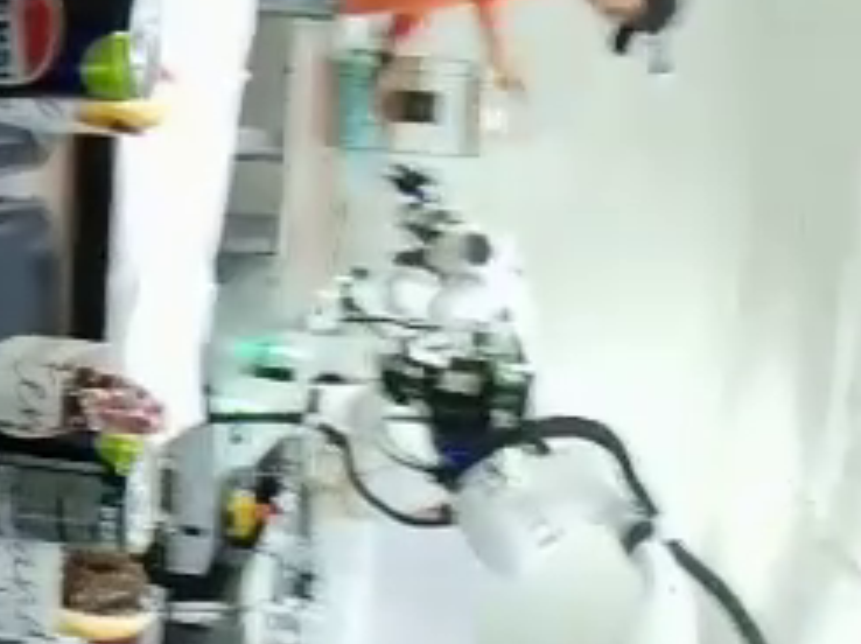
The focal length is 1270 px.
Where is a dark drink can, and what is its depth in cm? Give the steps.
Location: (82, 488)
Edge pixels: (18, 536), (29, 442)
Span in pixels = √((29 − 18)² + (536 − 442)²) = 95 px
True span ≈ 4.3 cm
Depth = focal length × true span ÷ span in pixels = 1270 × 4.3 ÷ 95 = 57.5 cm
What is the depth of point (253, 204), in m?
2.103
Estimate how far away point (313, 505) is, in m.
2.430
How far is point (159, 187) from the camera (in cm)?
83.3
